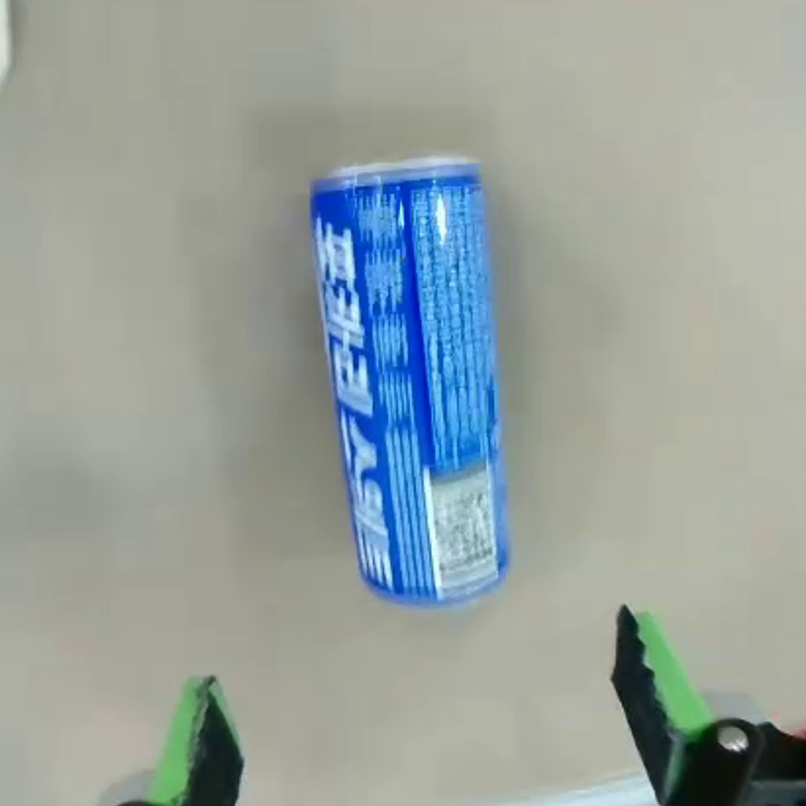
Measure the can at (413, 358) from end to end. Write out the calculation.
Physical size ≈ 13.3 cm
Opposite edges: (391, 163), (442, 603)
Size in pixels = √((442 - 391)² + (603 - 163)²) = 443 px
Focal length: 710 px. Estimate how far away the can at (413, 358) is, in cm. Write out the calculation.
Depth = focal length · physical size / size in pixels = 710 · 13.3 / 443 = 21.3 cm
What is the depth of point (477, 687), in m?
0.30
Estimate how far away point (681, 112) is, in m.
0.22
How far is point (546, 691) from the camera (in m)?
0.30
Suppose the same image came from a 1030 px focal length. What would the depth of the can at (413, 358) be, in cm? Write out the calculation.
Depth = focal length · physical size / size in pixels = 1030 · 13.3 / 443 = 30.9 cm
